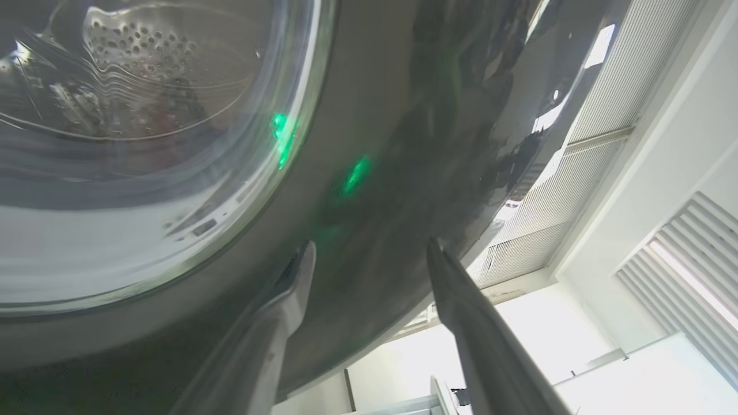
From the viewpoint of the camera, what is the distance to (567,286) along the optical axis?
260.9 cm

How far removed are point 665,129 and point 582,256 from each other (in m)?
1.166

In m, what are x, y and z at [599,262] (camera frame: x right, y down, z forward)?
(1.901, 0.341, 2.284)

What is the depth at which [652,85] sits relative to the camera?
5.412 feet

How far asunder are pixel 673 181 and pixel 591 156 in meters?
0.485

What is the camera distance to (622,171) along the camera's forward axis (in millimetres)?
1971

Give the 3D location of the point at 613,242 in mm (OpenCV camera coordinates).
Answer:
(1897, 163, 2142)

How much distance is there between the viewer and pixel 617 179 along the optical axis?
2.017 meters

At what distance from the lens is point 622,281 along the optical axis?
212.8 cm

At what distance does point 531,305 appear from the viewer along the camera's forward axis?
252.3cm

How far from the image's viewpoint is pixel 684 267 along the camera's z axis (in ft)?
5.683

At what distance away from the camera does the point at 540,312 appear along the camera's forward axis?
2.457 meters

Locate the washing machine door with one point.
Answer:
[415, 116]
